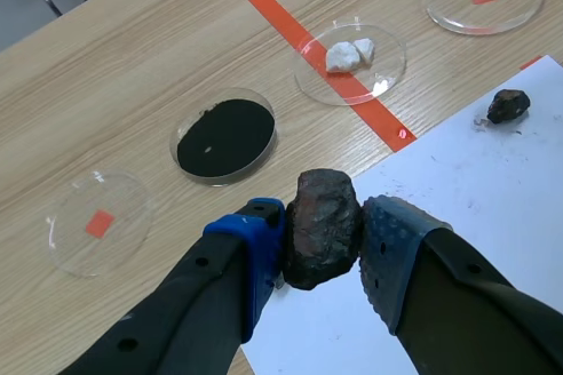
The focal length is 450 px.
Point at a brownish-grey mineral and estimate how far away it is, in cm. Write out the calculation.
Pixel: (326, 214)
Edges: (320, 282), (328, 169)
Span in the image = sqrt((328 - 320)^2 + (282 - 169)^2) = 113 px
True span ≈ 3.7 cm
Distance from the camera = focal length * true span / span in the image = 450 * 3.7 / 113 = 14.7 cm
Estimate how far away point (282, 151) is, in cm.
34.7
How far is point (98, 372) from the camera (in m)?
0.069
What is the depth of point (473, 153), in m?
0.307
